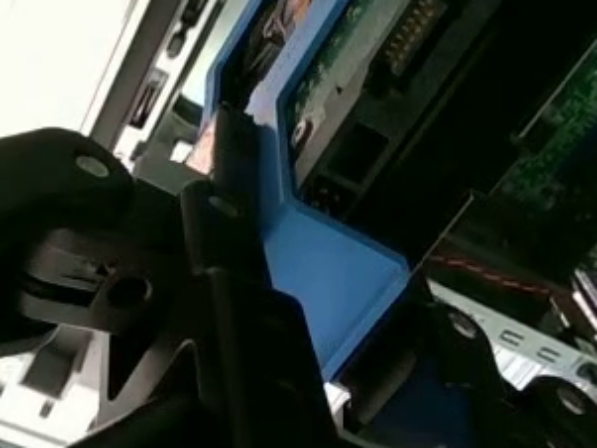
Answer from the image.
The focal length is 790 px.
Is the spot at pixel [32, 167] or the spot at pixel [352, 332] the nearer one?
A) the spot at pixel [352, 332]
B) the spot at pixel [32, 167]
B

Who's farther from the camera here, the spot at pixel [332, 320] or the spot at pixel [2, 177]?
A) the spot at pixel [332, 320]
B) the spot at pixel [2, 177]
A

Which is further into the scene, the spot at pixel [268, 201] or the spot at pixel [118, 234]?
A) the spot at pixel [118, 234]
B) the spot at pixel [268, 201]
B

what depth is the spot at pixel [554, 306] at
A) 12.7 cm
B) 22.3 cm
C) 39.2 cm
C

